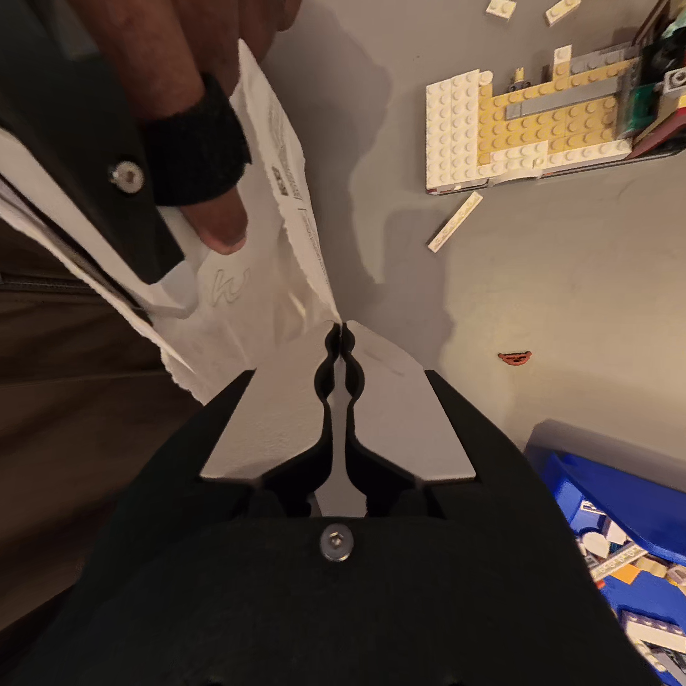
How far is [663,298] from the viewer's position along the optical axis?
18.5 cm

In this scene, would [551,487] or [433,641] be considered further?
[551,487]

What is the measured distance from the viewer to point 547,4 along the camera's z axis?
18.1 cm

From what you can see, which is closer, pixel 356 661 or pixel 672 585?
pixel 356 661

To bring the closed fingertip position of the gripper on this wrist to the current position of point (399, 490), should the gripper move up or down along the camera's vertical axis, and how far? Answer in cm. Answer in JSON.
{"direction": "down", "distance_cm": 4.2}

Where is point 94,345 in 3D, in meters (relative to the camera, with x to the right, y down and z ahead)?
(-0.181, 0.002, 0.209)

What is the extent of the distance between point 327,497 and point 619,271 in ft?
1.042

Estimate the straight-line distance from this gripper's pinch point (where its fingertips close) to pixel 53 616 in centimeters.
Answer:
26.7

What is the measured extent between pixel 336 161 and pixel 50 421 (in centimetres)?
28.3

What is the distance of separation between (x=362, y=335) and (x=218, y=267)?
0.070 meters

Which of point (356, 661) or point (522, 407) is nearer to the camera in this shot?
point (356, 661)

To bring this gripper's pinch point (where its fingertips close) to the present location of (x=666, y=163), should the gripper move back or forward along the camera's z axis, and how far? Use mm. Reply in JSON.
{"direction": "forward", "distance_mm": 30}

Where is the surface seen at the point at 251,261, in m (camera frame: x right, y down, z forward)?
(-0.043, -0.039, 0.137)

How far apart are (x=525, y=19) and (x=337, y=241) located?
0.185m

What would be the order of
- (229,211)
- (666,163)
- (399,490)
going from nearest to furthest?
(399,490) → (229,211) → (666,163)

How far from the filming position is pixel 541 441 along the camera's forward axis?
0.739 ft

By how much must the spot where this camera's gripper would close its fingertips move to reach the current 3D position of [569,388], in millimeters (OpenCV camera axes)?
(168, 42, 68)

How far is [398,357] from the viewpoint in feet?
0.335

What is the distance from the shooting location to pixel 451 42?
0.203 m

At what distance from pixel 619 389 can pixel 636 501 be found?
75 millimetres

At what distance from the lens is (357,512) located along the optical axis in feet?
0.989

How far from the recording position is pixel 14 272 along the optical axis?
180 mm

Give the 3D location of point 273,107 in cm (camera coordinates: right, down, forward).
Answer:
(-2.5, -8.3, 10.1)

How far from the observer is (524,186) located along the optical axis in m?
0.201

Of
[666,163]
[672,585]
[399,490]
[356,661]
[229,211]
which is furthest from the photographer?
[672,585]

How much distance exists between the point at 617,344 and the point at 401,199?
7.36 inches

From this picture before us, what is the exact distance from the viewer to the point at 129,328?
0.748 ft
